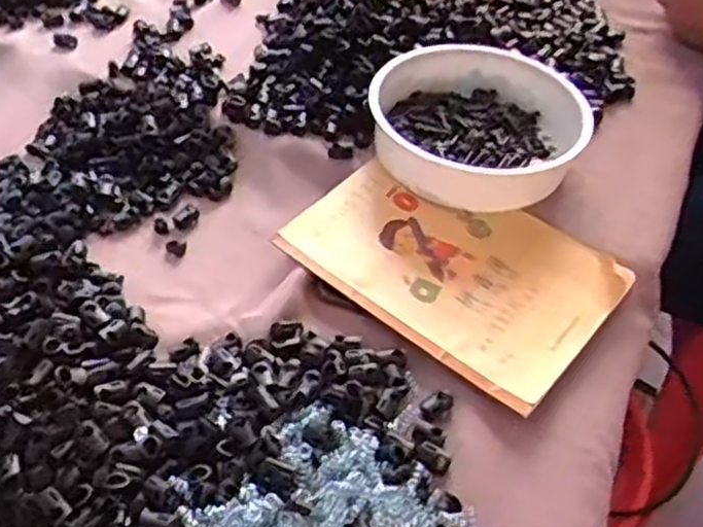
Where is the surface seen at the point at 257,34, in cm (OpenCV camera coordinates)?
(-8.8, -21.4, 69.4)

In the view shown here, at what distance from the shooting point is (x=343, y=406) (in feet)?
1.418

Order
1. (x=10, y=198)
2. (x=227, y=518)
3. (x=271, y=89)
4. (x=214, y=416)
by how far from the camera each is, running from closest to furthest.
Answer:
(x=227, y=518) < (x=214, y=416) < (x=10, y=198) < (x=271, y=89)

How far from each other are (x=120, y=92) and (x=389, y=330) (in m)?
0.314

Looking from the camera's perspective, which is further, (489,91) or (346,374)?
(489,91)

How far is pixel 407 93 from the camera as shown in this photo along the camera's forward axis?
0.651 meters

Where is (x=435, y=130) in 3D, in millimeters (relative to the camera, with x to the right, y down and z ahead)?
(68, -107, 603)

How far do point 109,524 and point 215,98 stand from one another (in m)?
0.365

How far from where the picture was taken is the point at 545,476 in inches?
17.00

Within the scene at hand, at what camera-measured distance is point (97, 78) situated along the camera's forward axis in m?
0.630

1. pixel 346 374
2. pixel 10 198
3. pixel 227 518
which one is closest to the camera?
pixel 227 518

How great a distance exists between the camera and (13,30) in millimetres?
676

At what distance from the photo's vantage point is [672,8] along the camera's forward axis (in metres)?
0.754

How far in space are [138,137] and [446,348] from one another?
0.293 metres

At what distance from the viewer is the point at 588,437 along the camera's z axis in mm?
449

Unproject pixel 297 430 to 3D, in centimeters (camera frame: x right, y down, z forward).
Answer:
(-3.0, 9.4, 40.8)

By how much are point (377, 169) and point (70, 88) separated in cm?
27.9

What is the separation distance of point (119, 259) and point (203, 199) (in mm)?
86

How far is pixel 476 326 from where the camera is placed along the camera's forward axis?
490 mm

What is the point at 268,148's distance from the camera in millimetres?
590

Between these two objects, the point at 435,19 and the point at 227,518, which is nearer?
the point at 227,518

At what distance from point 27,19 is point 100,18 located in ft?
0.222

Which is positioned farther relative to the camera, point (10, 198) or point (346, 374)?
point (10, 198)
